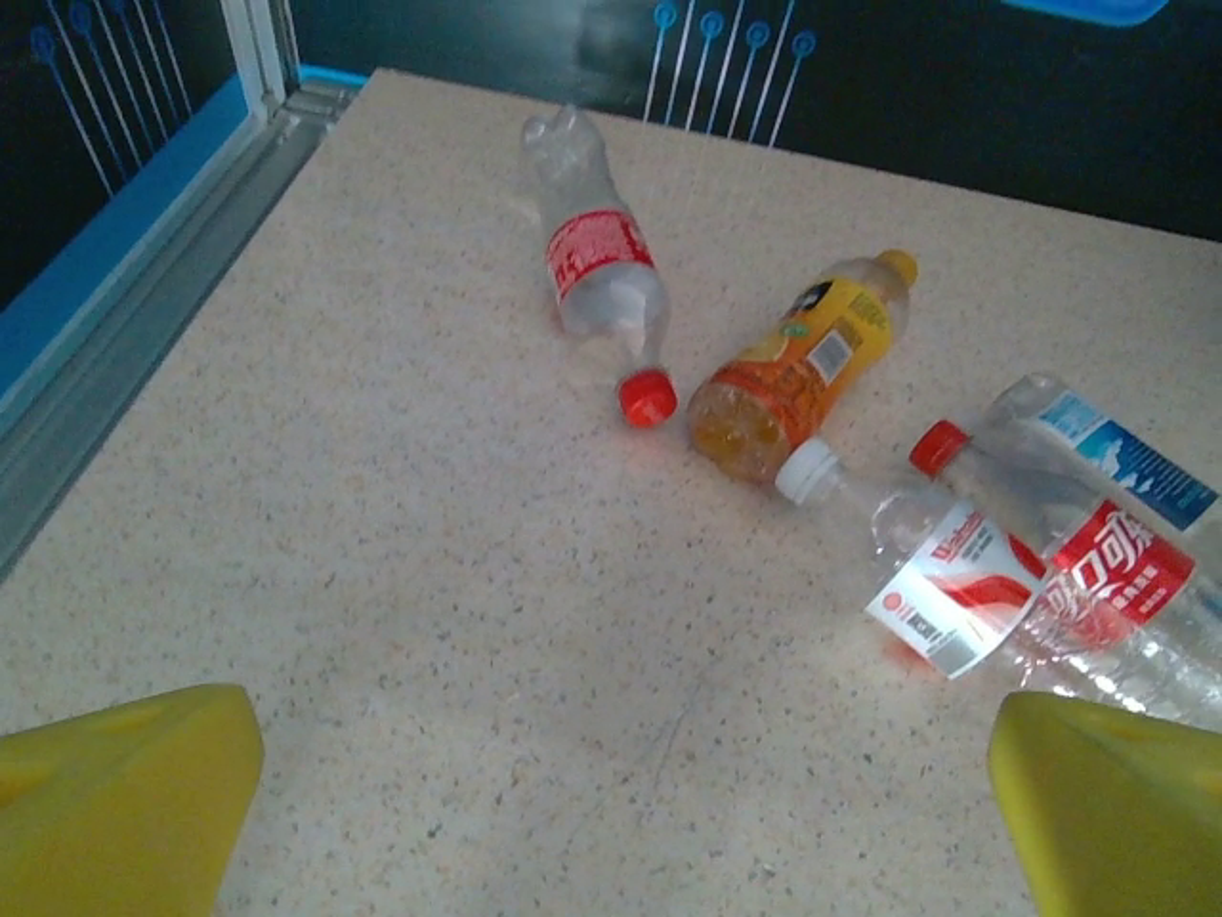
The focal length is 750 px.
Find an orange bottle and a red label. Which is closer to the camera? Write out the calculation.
Orange bottle: pixel (766, 402), depth: about 36.4 cm
Red label: pixel (600, 237), depth: about 42.8 cm
Depths: 36.4 < 42.8
Answer: orange bottle
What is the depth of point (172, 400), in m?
0.385
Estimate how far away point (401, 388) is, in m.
0.413
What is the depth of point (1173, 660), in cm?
32.7
